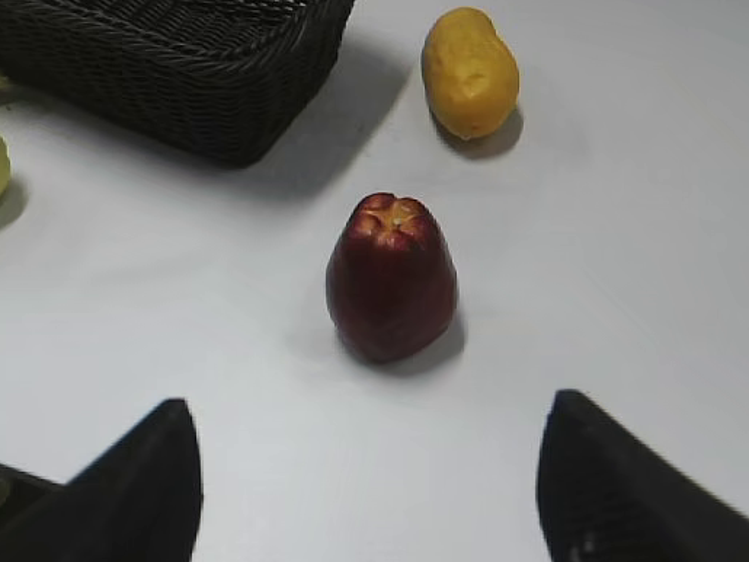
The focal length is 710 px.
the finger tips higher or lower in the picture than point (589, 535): Higher.
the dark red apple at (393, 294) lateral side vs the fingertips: Right.
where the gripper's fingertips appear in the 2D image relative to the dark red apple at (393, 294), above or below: Below.
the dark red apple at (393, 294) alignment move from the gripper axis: Right: 1.3 cm, then down: 6.3 cm.
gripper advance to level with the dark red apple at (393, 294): 21.2 cm.
